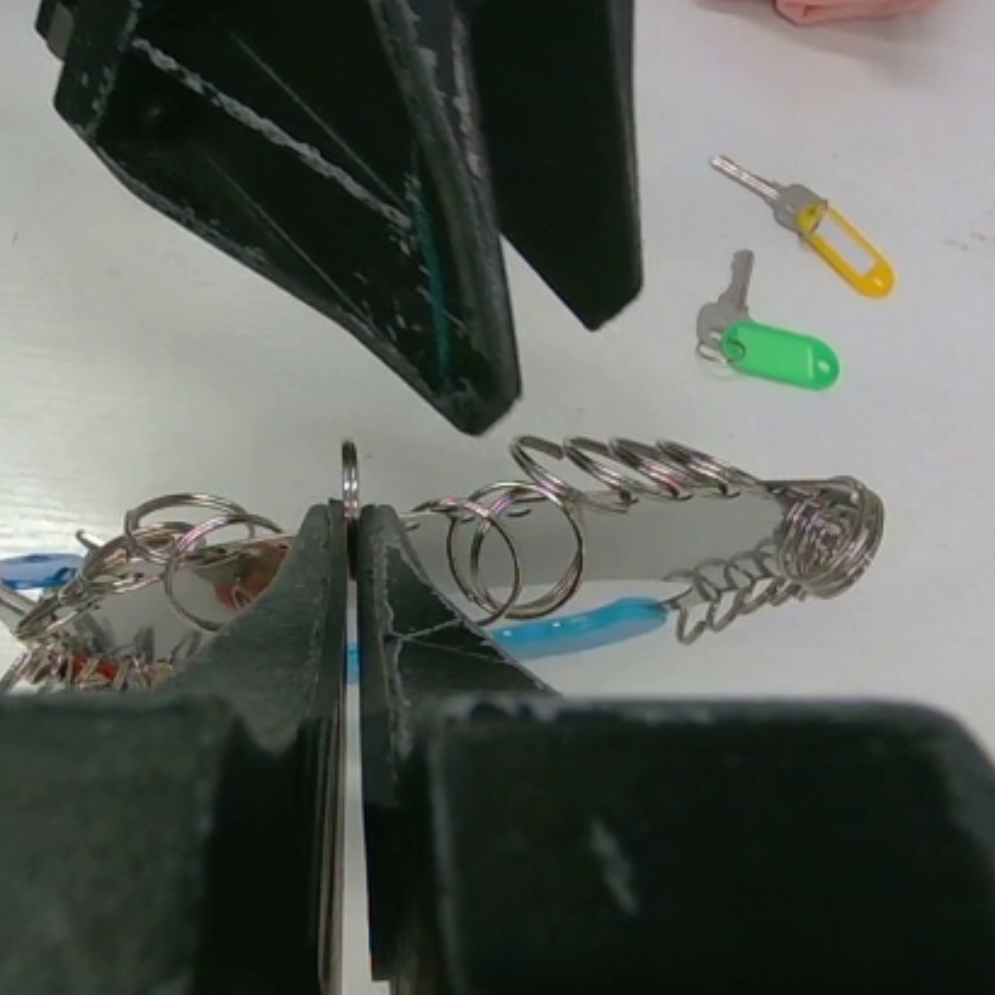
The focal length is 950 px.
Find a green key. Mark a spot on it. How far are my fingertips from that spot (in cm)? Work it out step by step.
Where the fingertips would meet: at (356, 522), depth ≈ 14.9 cm
Green key: at (760, 350), depth ≈ 36.0 cm
Forward = object depth - fingertip depth = 36.0 - 14.9 = 21.1 cm
Right of the fingertips ≈ 15.1 cm
Down from the fingertips ≈ -4.2 cm
Distance = √(forward² + right² + down²) = √(21.1² + 15.1² + (-4.2)²) = 26.3 cm
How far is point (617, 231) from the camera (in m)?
0.175
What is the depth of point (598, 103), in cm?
16.6
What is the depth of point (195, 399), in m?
0.321
